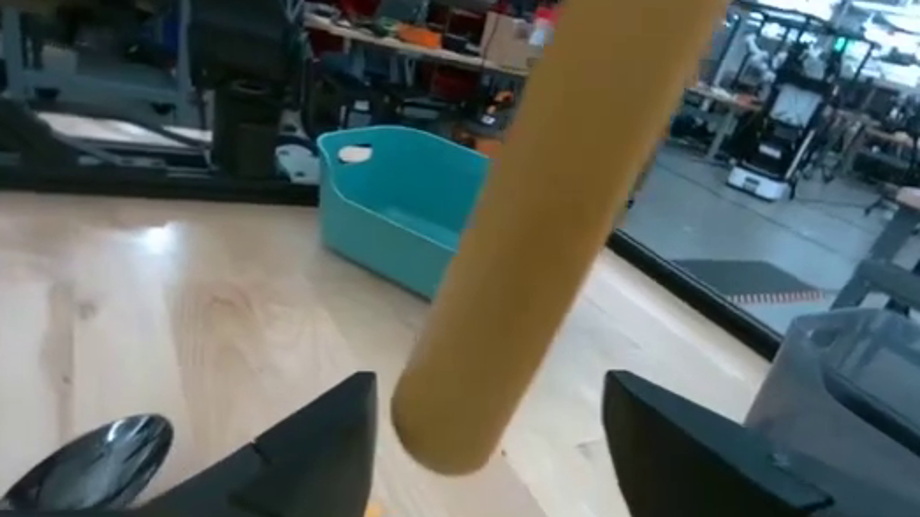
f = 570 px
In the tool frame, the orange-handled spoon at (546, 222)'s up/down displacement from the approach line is 1.5 in up.
